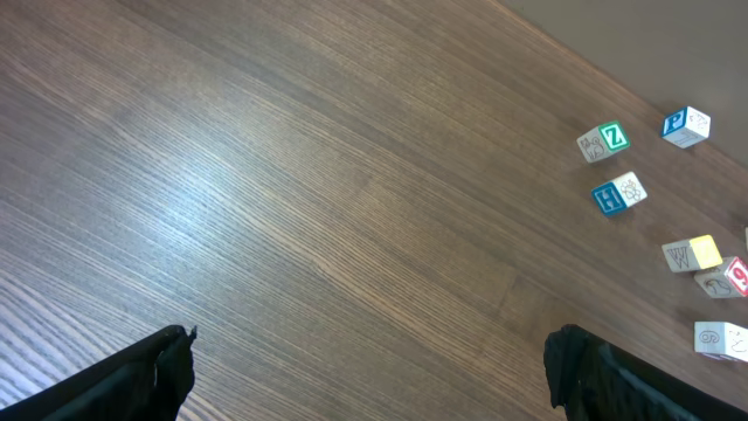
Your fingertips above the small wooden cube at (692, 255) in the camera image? no
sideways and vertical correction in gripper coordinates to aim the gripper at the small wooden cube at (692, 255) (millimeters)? right 312 mm; down 129 mm
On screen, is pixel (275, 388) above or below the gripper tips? below
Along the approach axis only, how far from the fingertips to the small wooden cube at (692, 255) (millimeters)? about 243 mm
